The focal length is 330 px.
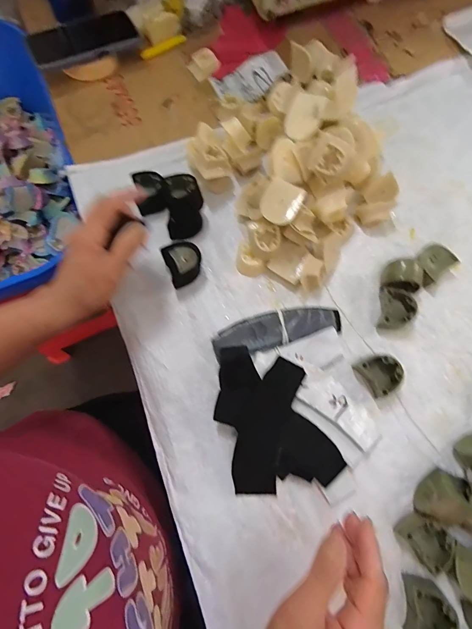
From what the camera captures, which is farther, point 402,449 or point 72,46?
point 72,46

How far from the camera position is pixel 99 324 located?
967 mm

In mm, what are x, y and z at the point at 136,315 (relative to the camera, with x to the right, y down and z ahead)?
(-123, 1, 405)

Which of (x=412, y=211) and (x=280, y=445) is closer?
(x=280, y=445)

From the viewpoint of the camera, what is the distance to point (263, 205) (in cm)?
37.3

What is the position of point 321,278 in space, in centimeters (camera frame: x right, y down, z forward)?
(10.6, -4.4, 40.3)

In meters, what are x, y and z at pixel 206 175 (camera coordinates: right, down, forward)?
(-0.038, -0.181, 0.424)

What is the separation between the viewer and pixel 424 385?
38.2cm

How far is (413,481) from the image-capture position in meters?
0.352

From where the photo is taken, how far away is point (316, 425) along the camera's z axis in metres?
0.349

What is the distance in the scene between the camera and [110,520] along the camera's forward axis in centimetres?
21.7

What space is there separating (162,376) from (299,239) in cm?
24.0

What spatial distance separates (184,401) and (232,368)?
70 millimetres

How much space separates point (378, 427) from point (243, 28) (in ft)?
2.116

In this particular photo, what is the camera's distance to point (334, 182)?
0.412 metres

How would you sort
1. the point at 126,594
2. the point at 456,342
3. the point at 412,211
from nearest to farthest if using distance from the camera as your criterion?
1. the point at 126,594
2. the point at 456,342
3. the point at 412,211

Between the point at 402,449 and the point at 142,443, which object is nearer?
the point at 402,449

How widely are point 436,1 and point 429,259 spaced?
1.601 ft

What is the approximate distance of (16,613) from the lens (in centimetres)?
15.7

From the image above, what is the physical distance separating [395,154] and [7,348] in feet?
1.807

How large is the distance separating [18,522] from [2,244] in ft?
1.707

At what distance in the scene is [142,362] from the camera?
0.389 meters

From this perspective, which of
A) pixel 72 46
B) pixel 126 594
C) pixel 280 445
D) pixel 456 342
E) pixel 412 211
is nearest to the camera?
pixel 126 594
